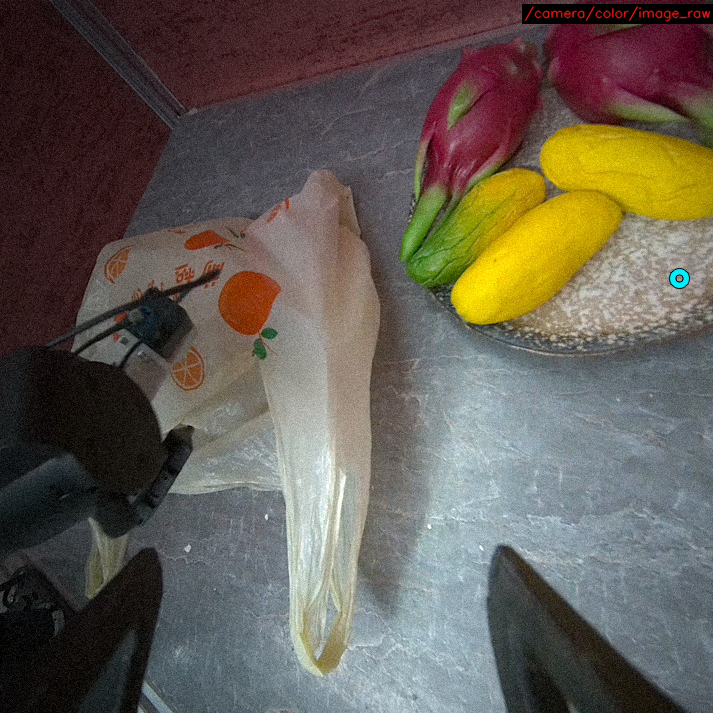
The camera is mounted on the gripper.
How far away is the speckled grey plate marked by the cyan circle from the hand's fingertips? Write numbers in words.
Thirteen inches.
